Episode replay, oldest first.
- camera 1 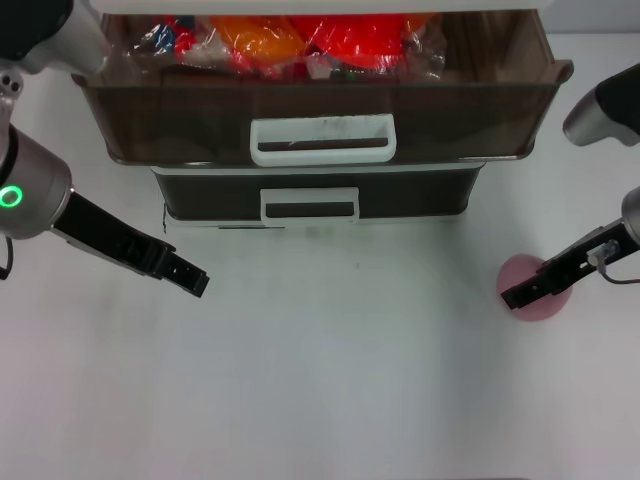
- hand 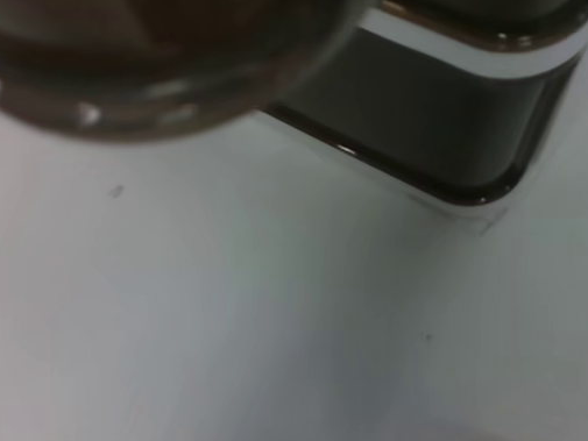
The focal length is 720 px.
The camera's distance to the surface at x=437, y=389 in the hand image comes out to 24.2 cm.
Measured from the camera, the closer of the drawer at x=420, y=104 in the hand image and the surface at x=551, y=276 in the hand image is the drawer at x=420, y=104 in the hand image.
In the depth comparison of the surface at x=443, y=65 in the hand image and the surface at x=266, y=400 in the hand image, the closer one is the surface at x=443, y=65 in the hand image.
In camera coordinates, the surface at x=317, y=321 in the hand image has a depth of 25.0 cm.
